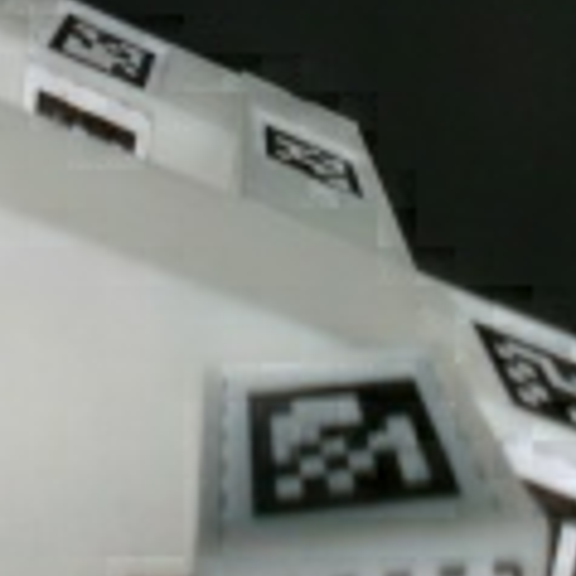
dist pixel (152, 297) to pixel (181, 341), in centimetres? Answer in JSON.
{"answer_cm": 0.5}

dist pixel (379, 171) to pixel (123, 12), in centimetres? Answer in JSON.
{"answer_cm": 6.6}

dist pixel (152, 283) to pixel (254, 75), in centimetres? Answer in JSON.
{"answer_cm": 9.6}

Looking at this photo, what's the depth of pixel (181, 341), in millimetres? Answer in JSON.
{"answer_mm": 96}

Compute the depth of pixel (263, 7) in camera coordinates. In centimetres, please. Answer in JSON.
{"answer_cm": 18.3}

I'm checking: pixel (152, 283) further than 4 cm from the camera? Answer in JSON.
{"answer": true}

